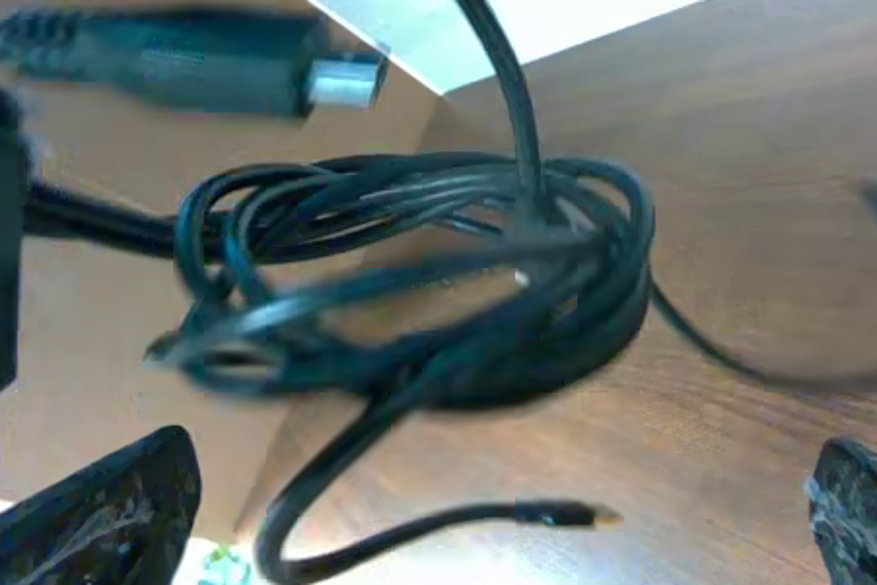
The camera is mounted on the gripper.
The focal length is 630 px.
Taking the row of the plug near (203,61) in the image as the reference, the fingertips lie below it.
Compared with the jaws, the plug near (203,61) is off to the left.
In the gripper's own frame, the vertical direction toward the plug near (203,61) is up.
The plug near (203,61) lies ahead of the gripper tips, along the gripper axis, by 0.6 in.
